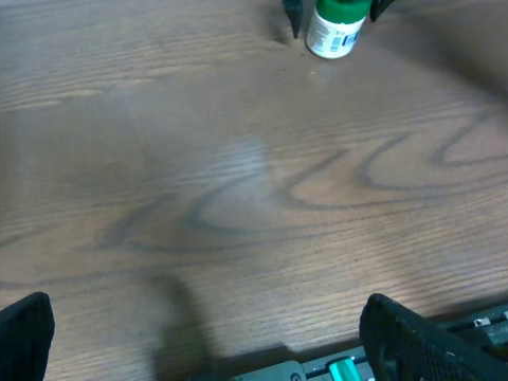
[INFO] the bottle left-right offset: 167 mm right
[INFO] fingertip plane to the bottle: 402 mm
